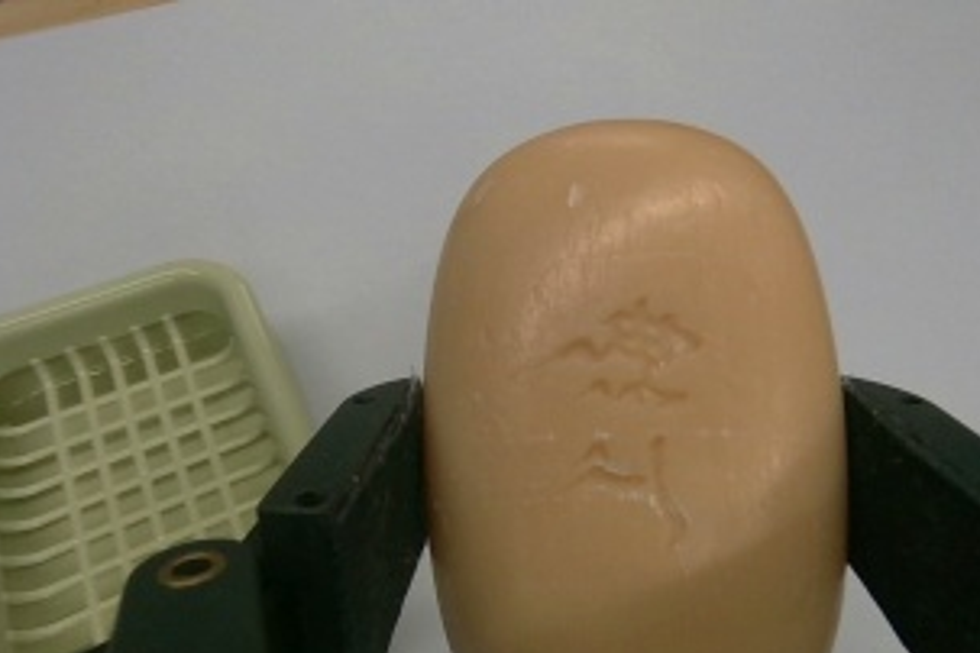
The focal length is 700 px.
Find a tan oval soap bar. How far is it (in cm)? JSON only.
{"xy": [635, 408], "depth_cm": 8.2}
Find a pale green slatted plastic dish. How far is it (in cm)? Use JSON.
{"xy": [111, 425], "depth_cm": 19.0}
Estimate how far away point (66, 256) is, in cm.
24.0
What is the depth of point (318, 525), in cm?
6.6
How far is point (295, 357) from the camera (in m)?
0.223
